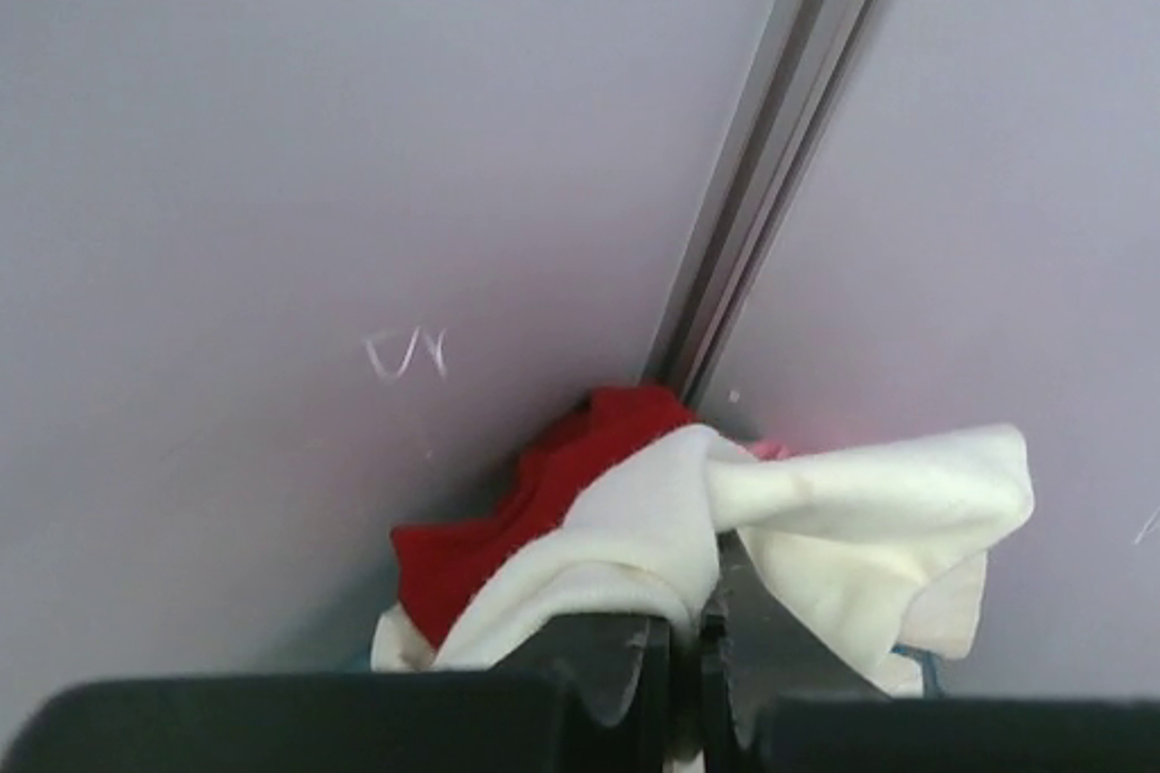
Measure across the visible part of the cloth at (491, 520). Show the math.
Physical span ~ 16.1 cm
Opposite edges: (398, 602), (645, 386)
Span in the image = sqrt((645 - 398)**2 + (602 - 386)**2) = 328 px
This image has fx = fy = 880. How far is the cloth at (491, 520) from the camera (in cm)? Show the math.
Depth = focal length * physical span / span in the image = 880 * 16.1 / 328 = 43.2 cm
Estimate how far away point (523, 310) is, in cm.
34.3
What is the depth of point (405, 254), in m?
0.259
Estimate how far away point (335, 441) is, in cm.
30.9
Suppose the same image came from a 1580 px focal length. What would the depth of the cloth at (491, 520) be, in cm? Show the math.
Depth = focal length * physical span / span in the image = 1580 * 16.1 / 328 = 77.6 cm
